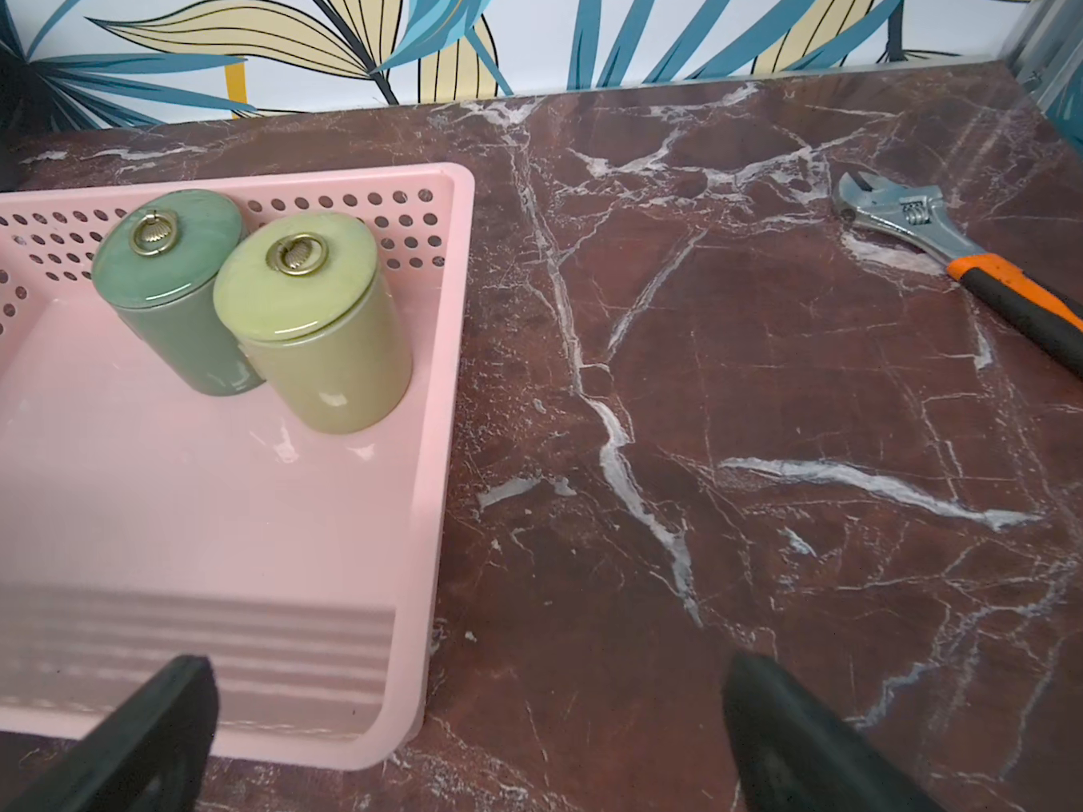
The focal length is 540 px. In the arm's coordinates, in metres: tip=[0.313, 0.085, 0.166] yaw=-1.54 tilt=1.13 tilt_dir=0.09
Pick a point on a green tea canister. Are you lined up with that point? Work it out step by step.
Green tea canister: at (168, 246)
Spot straight below the gripper: (515, 761)
Error right in the picture ≈ -0.156 m
Error up in the picture ≈ 0.191 m
Picture right, in the arm's axes = (cos(yaw), sin(yaw)) = (cos(-1.54), sin(-1.54)) = (0.031, -1.000)
Picture up, in the arm's axes = (-sin(yaw), cos(yaw)) = (1.000, 0.031)
Move = error right × picture right + error up × picture up = -0.156 × (0.031, -1.000) + 0.191 × (1.000, 0.031) = (0.186, 0.162) m
New position = tip + move = (0.313, 0.085) + (0.186, 0.162) = (0.499, 0.247) m
Distance to move = √(0.186² + 0.162²) = 0.247 m
Lined up (within 0.02 m)? 0.247 ≥ 0.02, so no
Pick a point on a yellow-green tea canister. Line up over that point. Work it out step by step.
Yellow-green tea canister: at (301, 289)
Spot straight below the gripper: (515, 761)
Error right in the picture ≈ -0.081 m
Error up in the picture ≈ 0.156 m
Picture right, in the arm's axes = (cos(yaw), sin(yaw)) = (cos(-1.54), sin(-1.54)) = (0.031, -1.000)
Picture up, in the arm's axes = (-sin(yaw), cos(yaw)) = (1.000, 0.031)
Move = error right × picture right + error up × picture up = -0.081 × (0.031, -1.000) + 0.156 × (1.000, 0.031) = (0.153, 0.086) m
New position = tip + move = (0.313, 0.085) + (0.153, 0.086) = (0.466, 0.171) m
Distance to move = √(0.153² + 0.086²) = 0.176 m
Already lined up (within 0.02 m)? 0.176 ≥ 0.02, so no
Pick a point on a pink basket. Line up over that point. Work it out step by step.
Pink basket: at (2, 519)
Spot straight below the gripper: (515, 761)
Error right in the picture ≈ -0.284 m
Error up in the picture ≈ 0.107 m
Picture right, in the arm's axes = (cos(yaw), sin(yaw)) = (cos(-1.54), sin(-1.54)) = (0.031, -1.000)
Picture up, in the arm's axes = (-sin(yaw), cos(yaw)) = (1.000, 0.031)
Move = error right × picture right + error up × picture up = -0.284 × (0.031, -1.000) + 0.107 × (1.000, 0.031) = (0.098, 0.287) m
New position = tip + move = (0.313, 0.085) + (0.098, 0.287) = (0.411, 0.372) m
Distance to move = √(0.098² + 0.287²) = 0.303 m
Already lined up (within 0.02 m)? 0.303 ≥ 0.02, so no
